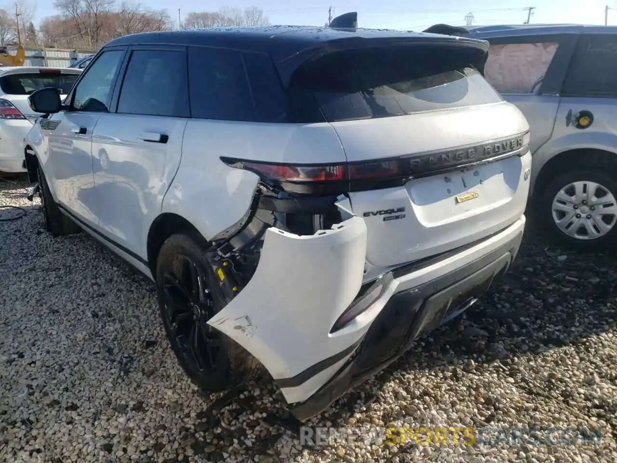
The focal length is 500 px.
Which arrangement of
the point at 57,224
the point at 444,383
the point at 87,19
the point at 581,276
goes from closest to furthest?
the point at 444,383 → the point at 581,276 → the point at 57,224 → the point at 87,19

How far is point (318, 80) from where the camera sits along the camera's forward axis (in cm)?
209

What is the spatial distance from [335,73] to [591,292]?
278 cm

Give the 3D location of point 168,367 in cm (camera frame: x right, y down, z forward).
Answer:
(-81, 79, 291)

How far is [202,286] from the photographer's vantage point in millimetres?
2381

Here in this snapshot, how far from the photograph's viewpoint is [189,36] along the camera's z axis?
8.90ft

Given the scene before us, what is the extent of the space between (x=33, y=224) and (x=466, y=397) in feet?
16.2

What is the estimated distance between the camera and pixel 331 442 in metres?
2.35

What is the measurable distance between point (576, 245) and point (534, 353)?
5.55ft

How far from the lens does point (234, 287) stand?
6.89ft

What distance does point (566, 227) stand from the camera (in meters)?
4.33

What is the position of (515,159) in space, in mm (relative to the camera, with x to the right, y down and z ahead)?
(1095, -379, 2664)

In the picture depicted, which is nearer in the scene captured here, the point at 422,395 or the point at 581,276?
the point at 422,395

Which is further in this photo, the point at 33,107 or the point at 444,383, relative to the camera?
the point at 33,107

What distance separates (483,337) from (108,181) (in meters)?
2.61

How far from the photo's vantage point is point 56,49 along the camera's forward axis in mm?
44062

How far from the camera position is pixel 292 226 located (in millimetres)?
1934

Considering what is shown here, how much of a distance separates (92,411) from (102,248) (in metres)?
2.42

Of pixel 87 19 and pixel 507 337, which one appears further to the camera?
pixel 87 19

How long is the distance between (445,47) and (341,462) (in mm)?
2005

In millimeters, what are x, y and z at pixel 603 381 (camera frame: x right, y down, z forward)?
(1634, 831, 2781)

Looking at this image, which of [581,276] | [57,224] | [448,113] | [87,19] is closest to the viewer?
[448,113]

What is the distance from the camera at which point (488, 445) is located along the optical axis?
7.70 feet
